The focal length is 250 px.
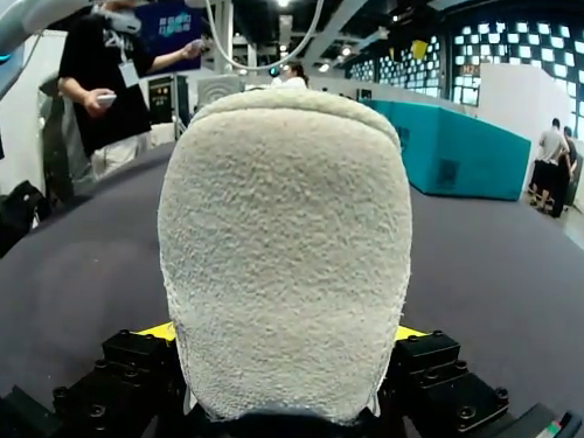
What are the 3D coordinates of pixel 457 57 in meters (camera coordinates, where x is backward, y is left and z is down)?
(-4.143, -4.192, -4.116)

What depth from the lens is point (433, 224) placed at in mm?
261

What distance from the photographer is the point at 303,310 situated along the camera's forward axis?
0.054m

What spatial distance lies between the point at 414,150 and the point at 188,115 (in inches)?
179.90

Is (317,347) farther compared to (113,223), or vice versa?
(113,223)

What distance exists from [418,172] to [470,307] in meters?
0.274

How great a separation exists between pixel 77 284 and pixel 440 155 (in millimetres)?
476

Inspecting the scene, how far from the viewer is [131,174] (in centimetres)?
44.0

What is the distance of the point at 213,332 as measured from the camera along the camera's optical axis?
2.17 inches

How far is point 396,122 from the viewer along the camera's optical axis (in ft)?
1.384

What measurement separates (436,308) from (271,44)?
24.097 ft

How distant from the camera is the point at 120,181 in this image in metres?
0.400

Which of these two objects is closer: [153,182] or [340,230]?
[340,230]

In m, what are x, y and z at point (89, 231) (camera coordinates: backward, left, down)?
(-0.229, 0.251, 0.012)

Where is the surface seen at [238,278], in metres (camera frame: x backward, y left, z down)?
(-0.054, 0.012, 0.014)

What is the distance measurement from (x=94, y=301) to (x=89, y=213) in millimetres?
218

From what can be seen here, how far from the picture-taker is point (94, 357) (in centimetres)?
9.6

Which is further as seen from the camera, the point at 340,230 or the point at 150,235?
the point at 150,235

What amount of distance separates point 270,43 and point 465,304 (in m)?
7.307

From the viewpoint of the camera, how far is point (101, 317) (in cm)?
12.6

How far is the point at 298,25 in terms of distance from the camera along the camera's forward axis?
515.7 centimetres

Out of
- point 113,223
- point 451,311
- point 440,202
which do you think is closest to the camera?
point 451,311

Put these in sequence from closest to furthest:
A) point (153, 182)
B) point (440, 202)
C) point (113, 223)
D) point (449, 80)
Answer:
point (113, 223)
point (440, 202)
point (153, 182)
point (449, 80)
